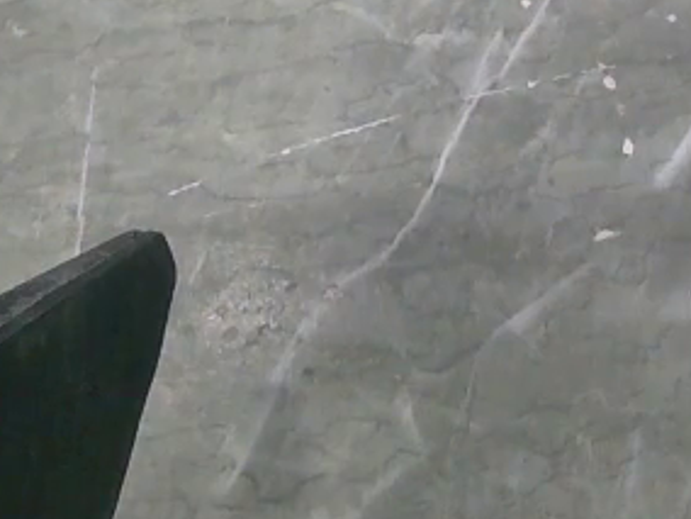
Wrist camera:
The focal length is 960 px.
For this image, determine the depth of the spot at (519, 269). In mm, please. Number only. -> 192
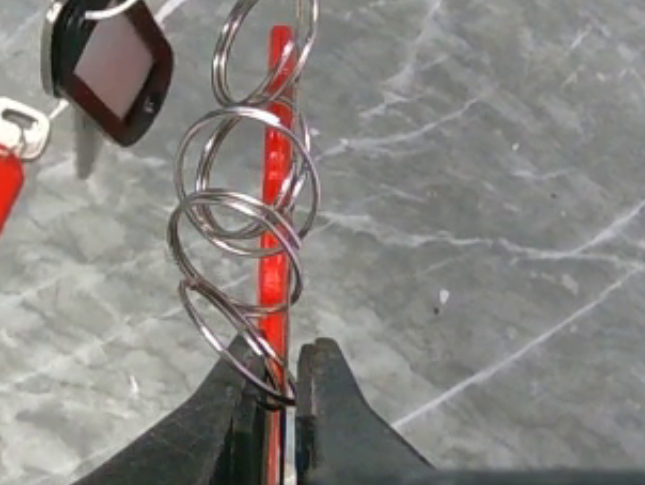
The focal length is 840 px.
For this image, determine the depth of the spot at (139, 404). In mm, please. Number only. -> 298
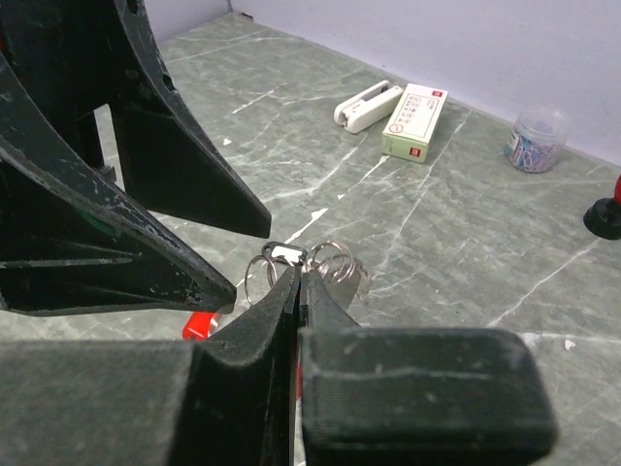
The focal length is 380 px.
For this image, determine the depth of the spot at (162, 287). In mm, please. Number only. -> 143
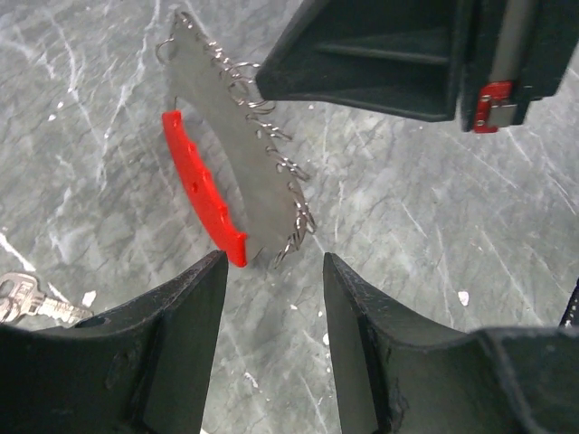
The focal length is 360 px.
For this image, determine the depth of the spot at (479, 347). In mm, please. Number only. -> 33
